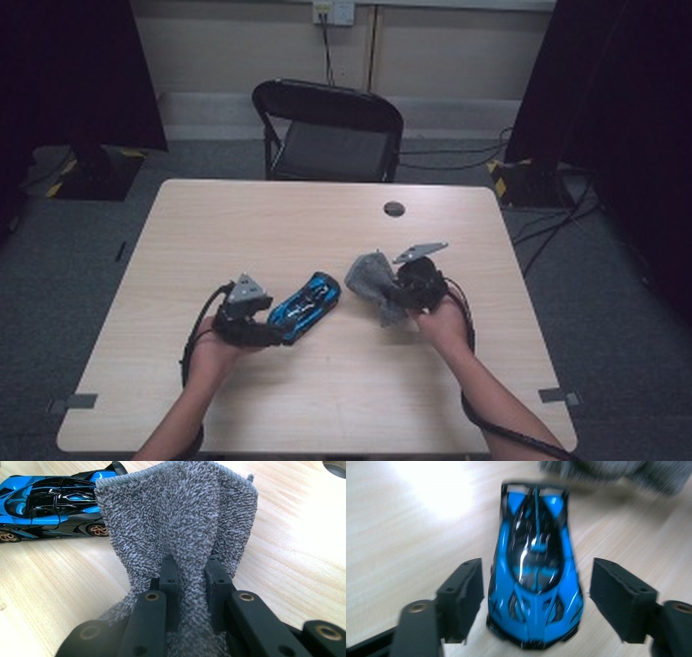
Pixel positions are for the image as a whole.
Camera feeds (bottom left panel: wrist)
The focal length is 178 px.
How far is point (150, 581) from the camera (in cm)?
8.8
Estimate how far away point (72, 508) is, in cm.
15.7
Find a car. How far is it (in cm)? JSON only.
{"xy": [49, 499], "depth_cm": 15.7}
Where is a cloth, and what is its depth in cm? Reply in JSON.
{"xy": [176, 513], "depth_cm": 9.2}
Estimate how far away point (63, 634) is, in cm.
14.0
